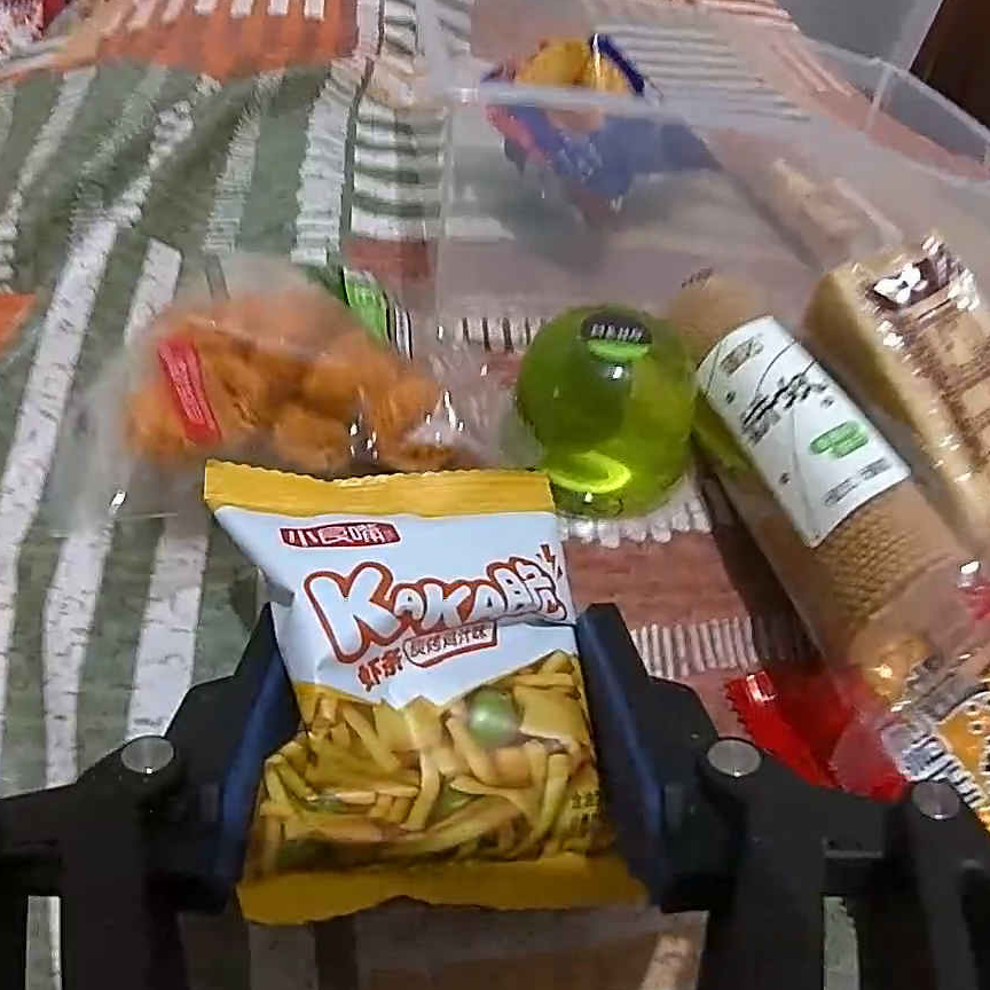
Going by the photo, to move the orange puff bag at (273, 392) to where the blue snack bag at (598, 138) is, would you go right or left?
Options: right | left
right
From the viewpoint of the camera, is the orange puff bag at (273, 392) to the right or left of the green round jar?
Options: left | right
left
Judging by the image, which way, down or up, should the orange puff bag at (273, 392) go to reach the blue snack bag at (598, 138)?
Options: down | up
up
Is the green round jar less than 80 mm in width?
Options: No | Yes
Yes
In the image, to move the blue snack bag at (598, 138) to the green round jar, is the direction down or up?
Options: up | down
down
